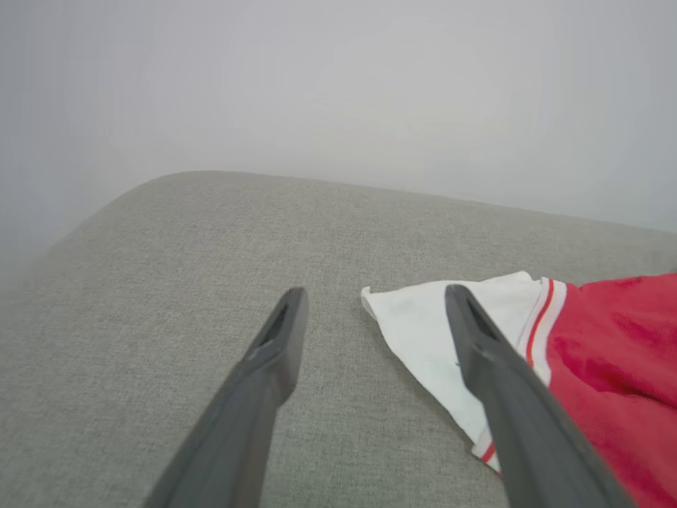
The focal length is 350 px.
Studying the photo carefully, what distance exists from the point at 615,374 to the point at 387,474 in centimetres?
14.6

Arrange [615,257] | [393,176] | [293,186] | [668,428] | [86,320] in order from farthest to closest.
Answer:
[393,176] > [293,186] > [615,257] > [86,320] > [668,428]

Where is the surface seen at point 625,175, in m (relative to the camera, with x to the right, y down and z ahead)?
(0.470, -0.129, 0.511)

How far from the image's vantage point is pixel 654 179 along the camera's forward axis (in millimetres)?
506

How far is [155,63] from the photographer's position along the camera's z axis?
51.6 centimetres

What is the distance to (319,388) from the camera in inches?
8.04

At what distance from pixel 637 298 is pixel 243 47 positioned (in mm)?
544

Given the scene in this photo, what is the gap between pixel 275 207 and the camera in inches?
14.77

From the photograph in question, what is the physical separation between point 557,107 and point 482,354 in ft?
1.791

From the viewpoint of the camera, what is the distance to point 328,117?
52.9cm

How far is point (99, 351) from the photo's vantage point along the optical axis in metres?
0.229

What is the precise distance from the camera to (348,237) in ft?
1.071

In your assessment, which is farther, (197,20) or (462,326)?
(197,20)

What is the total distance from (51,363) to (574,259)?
16.17 inches

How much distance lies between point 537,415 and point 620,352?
201 millimetres

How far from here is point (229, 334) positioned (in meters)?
0.236

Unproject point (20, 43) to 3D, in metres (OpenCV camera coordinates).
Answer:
(-0.461, -0.305, 0.515)

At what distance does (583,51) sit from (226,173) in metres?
0.504

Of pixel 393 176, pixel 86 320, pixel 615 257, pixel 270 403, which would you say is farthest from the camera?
pixel 393 176

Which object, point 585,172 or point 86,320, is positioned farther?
point 585,172

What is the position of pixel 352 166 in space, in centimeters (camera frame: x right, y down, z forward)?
(2.4, -14.4, 56.8)

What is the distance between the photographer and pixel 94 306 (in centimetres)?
26.3

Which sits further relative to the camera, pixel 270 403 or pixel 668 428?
pixel 668 428
